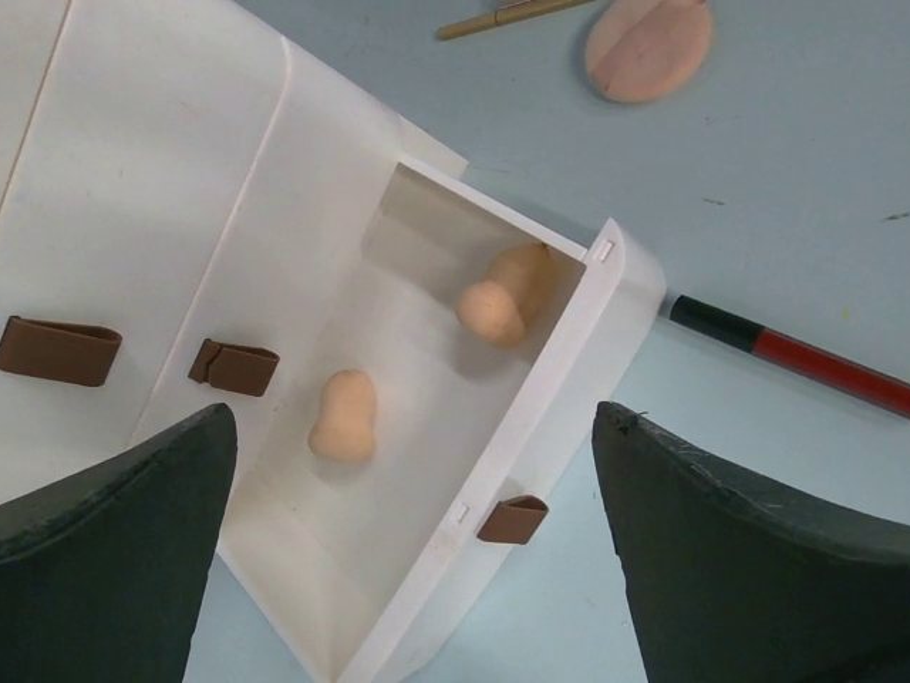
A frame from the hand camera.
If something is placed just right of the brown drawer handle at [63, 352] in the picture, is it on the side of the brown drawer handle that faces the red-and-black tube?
Yes
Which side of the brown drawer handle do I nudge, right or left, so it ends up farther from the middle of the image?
Right
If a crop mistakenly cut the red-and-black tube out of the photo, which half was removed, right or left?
Right
